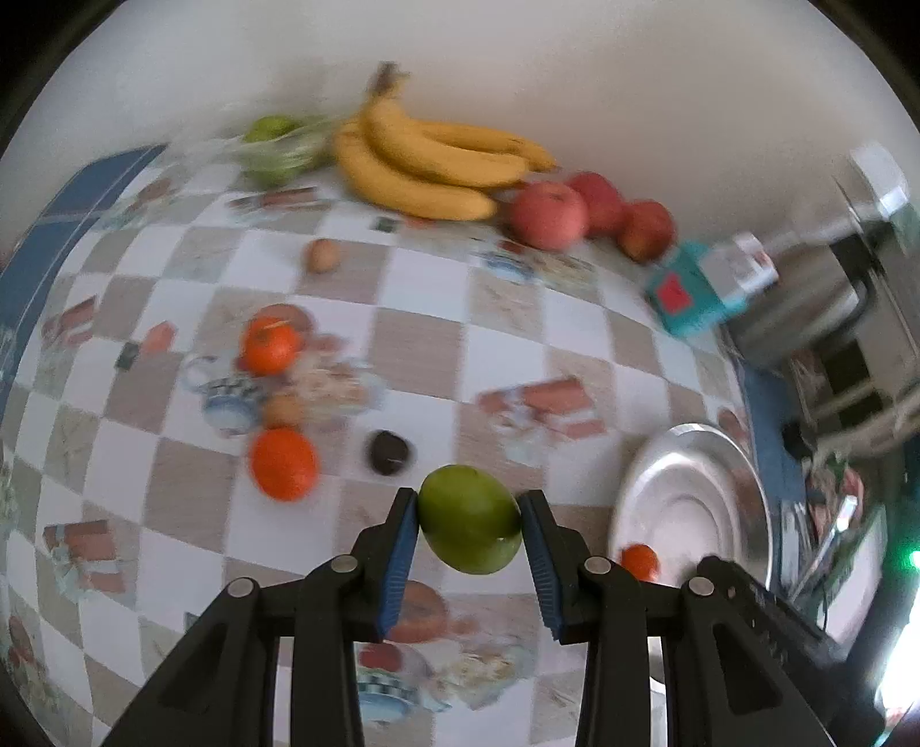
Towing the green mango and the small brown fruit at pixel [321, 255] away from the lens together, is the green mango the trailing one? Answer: yes
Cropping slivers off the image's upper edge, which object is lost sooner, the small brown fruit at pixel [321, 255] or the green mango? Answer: the small brown fruit
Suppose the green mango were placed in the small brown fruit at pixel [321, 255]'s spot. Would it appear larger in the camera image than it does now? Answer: no
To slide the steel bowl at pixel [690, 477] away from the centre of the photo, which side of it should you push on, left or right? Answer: left
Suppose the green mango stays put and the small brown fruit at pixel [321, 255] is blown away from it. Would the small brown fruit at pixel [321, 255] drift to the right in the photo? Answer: no
